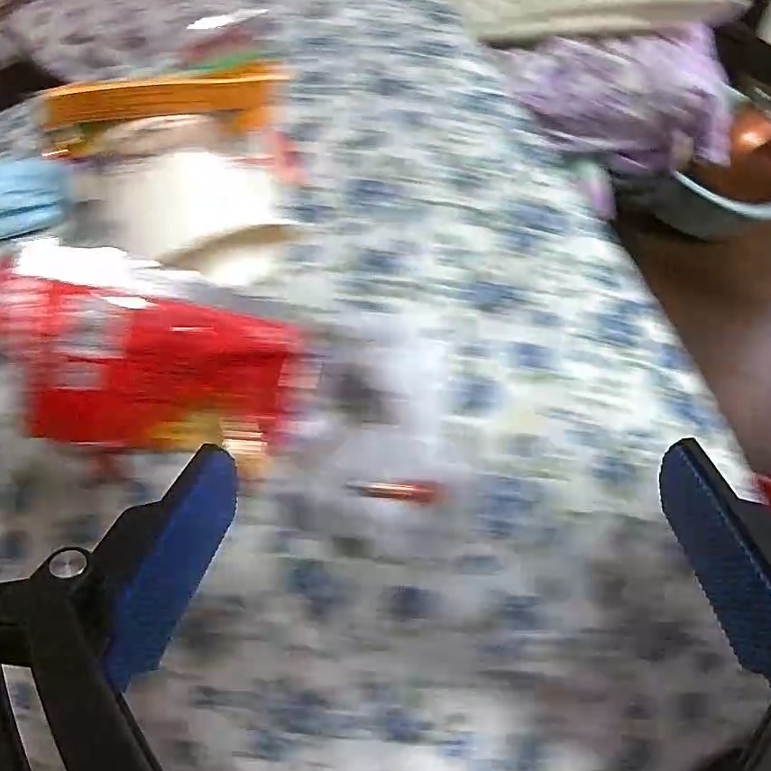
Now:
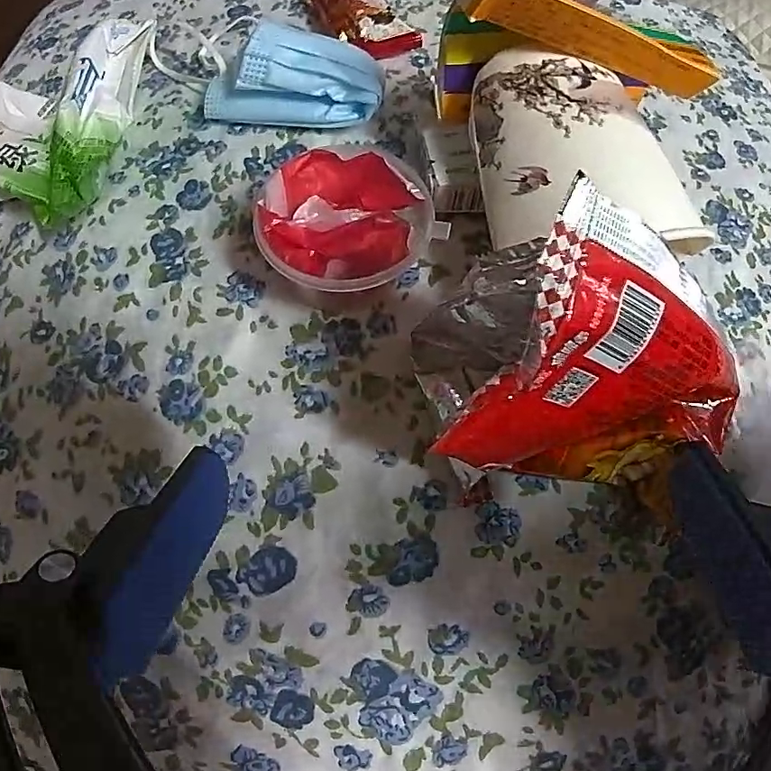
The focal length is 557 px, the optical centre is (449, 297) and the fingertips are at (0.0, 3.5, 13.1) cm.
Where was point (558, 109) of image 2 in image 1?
[122, 169]
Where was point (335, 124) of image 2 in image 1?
[43, 224]
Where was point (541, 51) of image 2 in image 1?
[122, 125]
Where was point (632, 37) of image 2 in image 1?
[174, 86]
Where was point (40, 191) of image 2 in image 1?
out of view
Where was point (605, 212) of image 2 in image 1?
[50, 252]
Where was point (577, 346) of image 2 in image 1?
[49, 347]
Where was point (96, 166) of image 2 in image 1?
out of view
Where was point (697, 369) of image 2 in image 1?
[208, 343]
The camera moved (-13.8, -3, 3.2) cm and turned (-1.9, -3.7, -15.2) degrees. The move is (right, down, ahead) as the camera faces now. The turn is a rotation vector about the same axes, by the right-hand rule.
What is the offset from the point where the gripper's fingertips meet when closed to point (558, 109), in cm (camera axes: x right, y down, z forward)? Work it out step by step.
Same point in image 1: (122, 169)
Lens distortion: too large to triangulate
Depth ≈ 17.4 cm
Right of the camera ≈ 3.6 cm
Down from the camera ≈ -6.2 cm
Offset = (right, down, depth) − fingertips = (3.6, -6.2, 17.4) − (0.0, 3.5, 13.1) = (3.6, -9.7, 4.3) cm
Between the fingers? no
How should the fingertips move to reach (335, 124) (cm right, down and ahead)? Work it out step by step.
Same point in image 1: (43, 224)
Lens distortion: too large to triangulate
Depth ≈ 22.1 cm
Right of the camera ≈ -4.7 cm
Down from the camera ≈ -7.2 cm
Offset = (right, down, depth) − fingertips = (-4.7, -7.2, 22.1) − (0.0, 3.5, 13.1) = (-4.7, -10.7, 9.0) cm
Between the fingers? no
